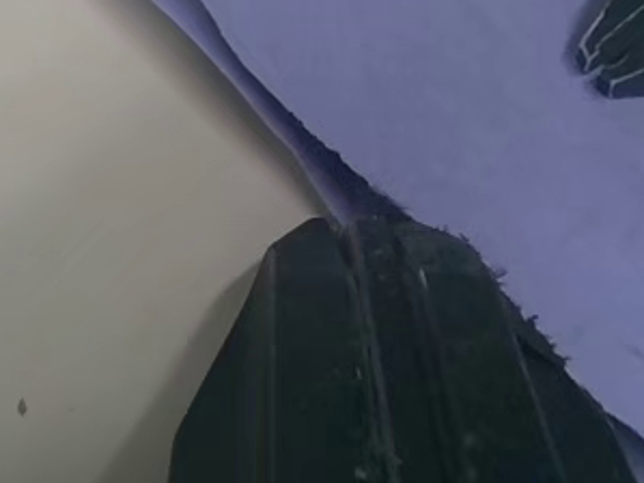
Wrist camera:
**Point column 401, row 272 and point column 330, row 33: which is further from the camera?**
Point column 330, row 33.

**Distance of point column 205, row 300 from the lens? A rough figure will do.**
About 4 in.

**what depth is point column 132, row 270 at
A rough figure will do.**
About 4 in.

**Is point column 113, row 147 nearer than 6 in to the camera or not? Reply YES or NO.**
YES.

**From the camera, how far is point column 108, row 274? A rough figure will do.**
About 4 in.

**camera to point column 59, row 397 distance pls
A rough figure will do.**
About 4 in.

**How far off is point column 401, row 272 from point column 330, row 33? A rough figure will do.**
About 2 in.

